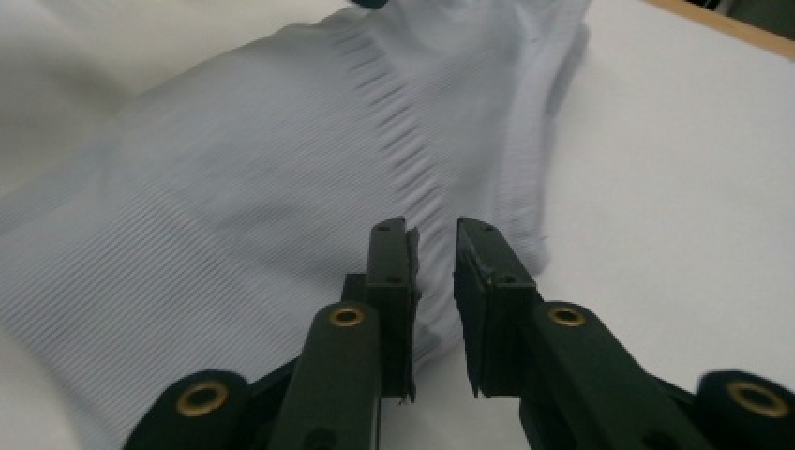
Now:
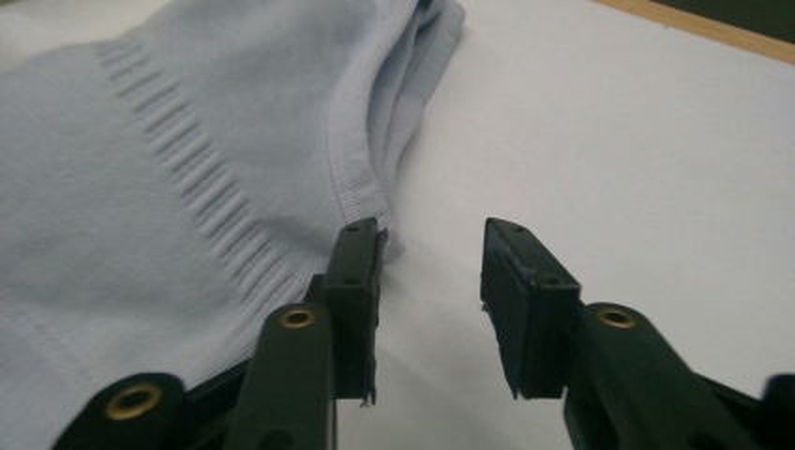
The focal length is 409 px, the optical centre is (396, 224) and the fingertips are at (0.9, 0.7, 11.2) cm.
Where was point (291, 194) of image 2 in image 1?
[467, 207]
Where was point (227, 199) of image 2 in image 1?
[429, 201]
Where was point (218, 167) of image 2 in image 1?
[427, 170]
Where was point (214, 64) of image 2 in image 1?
[429, 70]
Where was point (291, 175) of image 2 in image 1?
[474, 188]
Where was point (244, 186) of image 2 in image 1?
[441, 192]
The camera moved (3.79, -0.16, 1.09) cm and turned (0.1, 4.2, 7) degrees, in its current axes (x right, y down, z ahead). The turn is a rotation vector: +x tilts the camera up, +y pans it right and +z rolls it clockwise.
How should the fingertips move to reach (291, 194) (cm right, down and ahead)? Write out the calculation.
Same point in image 1: (467, 207)
Lens distortion: small
Corrected for the turn = (467, 207) rotated by (-0.1, -4.2, -7) degrees = (434, 201)
Parallax in x = 434 - 291 = 143 px
Pixels from centre = 434 - 396 = 38 px
Depth = (focal length * move right - pixels from centre * move ahead) / parallax = (409 * 3.79 - 38 * 1.09) / 143 = (1550.11 - 41.42) / 143 = 1508.69 / 143 = 10.6 cm
Right of the camera = (x - centre x) * depth / focal length = (291 - 396) * 10.6 / 409 = -2.7 cm
Down from the camera = (y - centre y) * depth / focal length = (194 - 224) * 10.6 / 409 = -0.8 cm
Offset = (right, down, depth) - fingertips = (-2.7, -0.8, 10.6) - (0.9, 0.7, 11.2) = (-3.6, -1.5, -0.6) cm
Is that point where the fingertips would close? maybe
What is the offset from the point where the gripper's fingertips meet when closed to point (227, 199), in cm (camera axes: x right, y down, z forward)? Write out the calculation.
Same point in image 1: (429, 201)
Lens distortion: small
Corrected for the turn = (429, 201) rotated by (-0.1, -4.2, -7) degrees = (396, 200)
Parallax in x = 396 - 227 = 169 px
Pixels from centre = 396 - 396 = 0 px
Depth = (focal length * move right - pixels from centre * move ahead) / parallax = (409 * 3.79 - 0 * 1.09) / 169 = (1550.11 - 0) / 169 = 1550.11 / 169 = 9.2 cm
Right of the camera = (x - centre x) * depth / focal length = (227 - 396) * 9.2 / 409 = -3.8 cm
Down from the camera = (y - centre y) * depth / focal length = (199 - 224) * 9.2 / 409 = -0.6 cm
Offset = (right, down, depth) - fingertips = (-3.8, -0.6, 9.2) - (0.9, 0.7, 11.2) = (-4.7, -1.3, -2.0) cm
Is that point where the fingertips would close? maybe
